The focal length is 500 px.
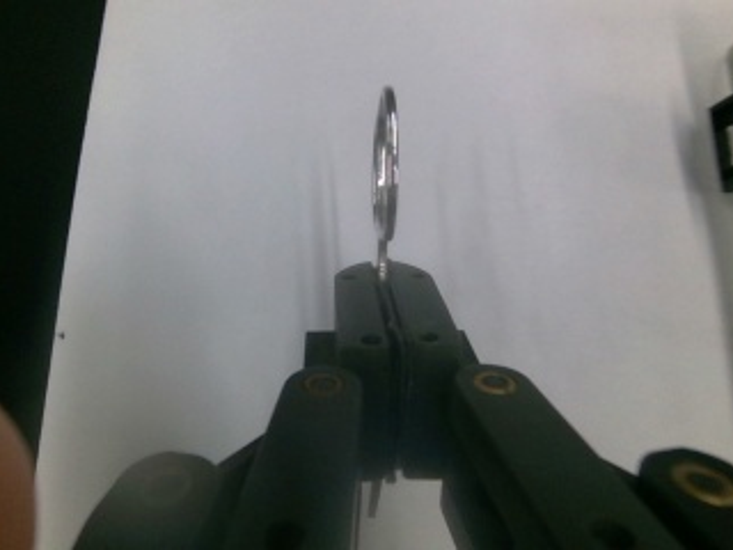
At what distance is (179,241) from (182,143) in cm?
3.3

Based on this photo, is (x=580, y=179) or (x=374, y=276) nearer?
(x=374, y=276)

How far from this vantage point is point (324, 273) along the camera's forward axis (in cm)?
14.7

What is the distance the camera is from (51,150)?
158mm

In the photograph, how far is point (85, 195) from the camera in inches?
5.93

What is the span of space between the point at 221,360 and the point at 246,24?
112 millimetres

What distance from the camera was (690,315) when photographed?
5.82 inches

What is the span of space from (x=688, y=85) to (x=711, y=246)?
0.174 ft

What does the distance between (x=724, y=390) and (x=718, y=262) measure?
3.7 centimetres

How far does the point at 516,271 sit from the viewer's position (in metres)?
0.149

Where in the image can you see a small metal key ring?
[383, 168]

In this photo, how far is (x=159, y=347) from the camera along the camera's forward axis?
14.1cm

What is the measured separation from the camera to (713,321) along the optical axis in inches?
5.81

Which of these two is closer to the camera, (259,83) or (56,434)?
(56,434)

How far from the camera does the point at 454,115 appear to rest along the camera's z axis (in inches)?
6.26

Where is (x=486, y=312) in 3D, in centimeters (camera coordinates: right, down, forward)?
(3.4, 1.1, 14.6)

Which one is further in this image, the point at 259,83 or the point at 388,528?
the point at 259,83

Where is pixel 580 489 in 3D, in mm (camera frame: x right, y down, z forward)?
(22, 22, 53)
